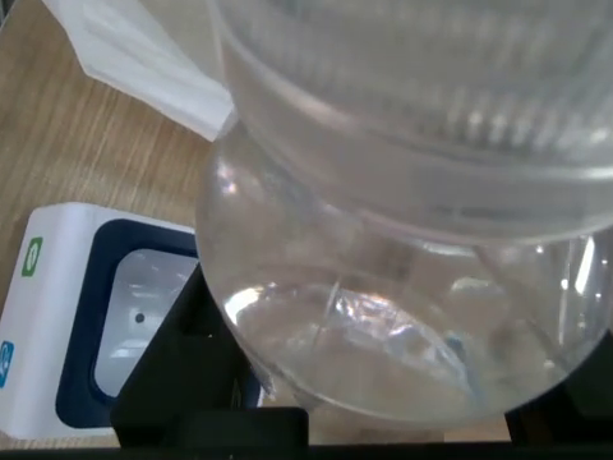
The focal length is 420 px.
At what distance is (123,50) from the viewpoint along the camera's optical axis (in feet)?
0.662

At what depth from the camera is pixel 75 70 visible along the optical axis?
0.228 m

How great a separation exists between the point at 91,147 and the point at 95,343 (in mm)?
109

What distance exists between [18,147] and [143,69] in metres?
0.072

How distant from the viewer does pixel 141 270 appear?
19.4cm

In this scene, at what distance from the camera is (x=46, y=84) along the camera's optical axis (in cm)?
21.9

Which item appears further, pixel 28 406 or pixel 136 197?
pixel 136 197

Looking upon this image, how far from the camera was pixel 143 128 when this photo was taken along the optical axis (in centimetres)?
25.0

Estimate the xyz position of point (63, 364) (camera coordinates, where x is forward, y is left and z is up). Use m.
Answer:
(0.170, 0.097, -0.054)

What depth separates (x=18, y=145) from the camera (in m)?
0.209

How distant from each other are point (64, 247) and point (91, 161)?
7.1 centimetres

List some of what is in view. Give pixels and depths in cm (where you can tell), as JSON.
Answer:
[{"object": "scanner", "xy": [56, 318], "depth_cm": 17.1}, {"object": "bottle", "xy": [413, 294]}]

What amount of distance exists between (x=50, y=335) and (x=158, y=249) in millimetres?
54

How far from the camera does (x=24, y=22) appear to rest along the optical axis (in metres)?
0.216

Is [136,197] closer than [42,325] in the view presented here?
No

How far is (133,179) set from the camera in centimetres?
24.4

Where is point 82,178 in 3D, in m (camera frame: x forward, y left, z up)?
(0.225, 0.119, 0.027)
